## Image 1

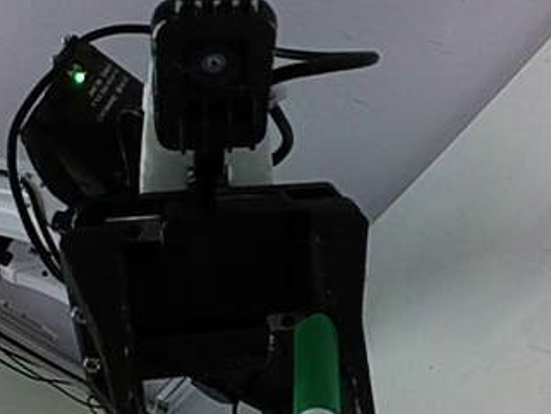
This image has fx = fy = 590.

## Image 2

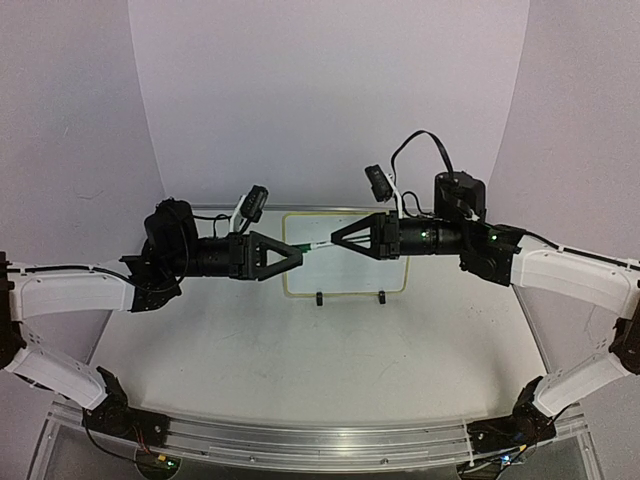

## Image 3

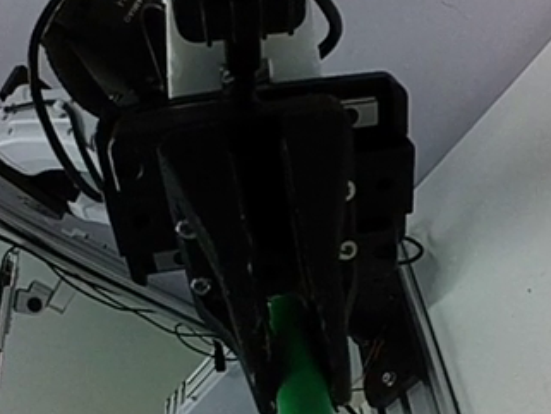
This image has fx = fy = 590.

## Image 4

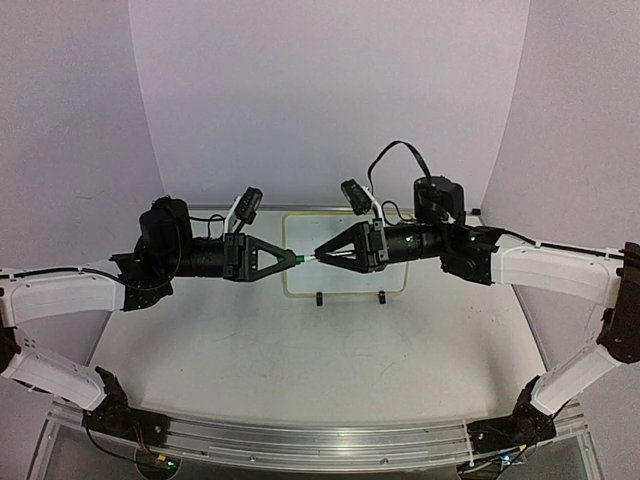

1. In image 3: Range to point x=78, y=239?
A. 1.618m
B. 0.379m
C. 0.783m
C
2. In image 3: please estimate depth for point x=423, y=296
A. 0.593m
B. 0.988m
A
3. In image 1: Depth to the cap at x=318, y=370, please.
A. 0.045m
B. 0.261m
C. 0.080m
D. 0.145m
D
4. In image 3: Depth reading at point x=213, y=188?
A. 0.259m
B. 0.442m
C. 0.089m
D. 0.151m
D
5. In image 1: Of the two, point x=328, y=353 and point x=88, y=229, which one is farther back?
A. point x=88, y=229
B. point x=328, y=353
A
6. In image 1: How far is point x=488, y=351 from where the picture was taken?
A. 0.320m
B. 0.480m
B
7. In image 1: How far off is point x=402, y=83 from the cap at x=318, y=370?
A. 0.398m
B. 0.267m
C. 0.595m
C
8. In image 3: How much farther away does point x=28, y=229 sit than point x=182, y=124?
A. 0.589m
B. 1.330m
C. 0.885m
A
